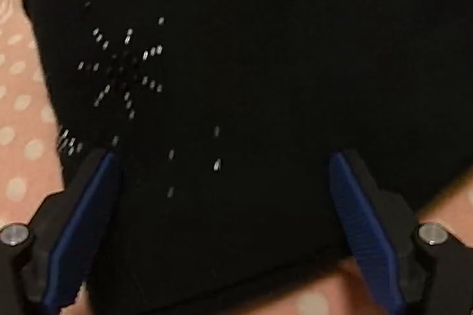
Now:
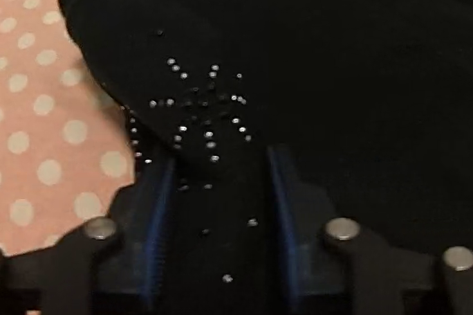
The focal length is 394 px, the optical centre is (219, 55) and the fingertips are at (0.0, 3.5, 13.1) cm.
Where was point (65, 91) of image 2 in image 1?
[38, 86]
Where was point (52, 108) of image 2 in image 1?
[29, 102]
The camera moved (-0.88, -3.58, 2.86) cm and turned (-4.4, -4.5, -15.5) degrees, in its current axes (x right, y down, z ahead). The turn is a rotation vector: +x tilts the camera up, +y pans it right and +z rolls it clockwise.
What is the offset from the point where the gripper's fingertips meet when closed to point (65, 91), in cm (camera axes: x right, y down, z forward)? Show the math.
In image 1: (38, 86)
Lens distortion: large, but it has little effect on this depth
Without the rotation = (38, 86) rotated by (4.4, 4.5, 15.5) degrees = (76, 12)
Parallax in y = 12 - 91 = -79 px
Pixels from centre = 12 - 55 = -43 px
Depth = (focal length · move down - pixels from centre · move ahead) / parallax = (394 · (-3.58) - (-43) · 2.86) / (-79) = (-1410.52 - (-122.98)) / (-79) = -1287.54 / (-79) = 16.3 cm
Right of the camera ≈ -6.7 cm
Down from the camera ≈ 1.6 cm
From the fingertips = (right, down, depth) - fingertips = (-6.7, 1.6, 16.3) - (0.0, 3.5, 13.1) = (-6.7, -1.9, 3.2) cm
Between the fingers? no
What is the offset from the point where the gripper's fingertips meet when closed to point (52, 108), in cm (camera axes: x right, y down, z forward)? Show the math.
In image 1: (29, 102)
Lens distortion: large, but it has little effect on this depth
Without the rotation = (29, 102) rotated by (4.4, 4.5, 15.5) degrees = (64, 24)
Parallax in y = 24 - 108 = -84 px
Pixels from centre = 24 - 55 = -31 px
Depth = (focal length · move down - pixels from centre · move ahead) / parallax = (394 · (-3.58) - (-31) · 2.86) / (-84) = (-1410.52 - (-88.66)) / (-84) = -1321.86 / (-84) = 15.7 cm
Right of the camera ≈ -7.2 cm
Down from the camera ≈ 2.3 cm
From the fingertips = (right, down, depth) - fingertips = (-7.2, 2.3, 15.7) - (0.0, 3.5, 13.1) = (-7.2, -1.2, 2.6) cm
Between the fingers? no
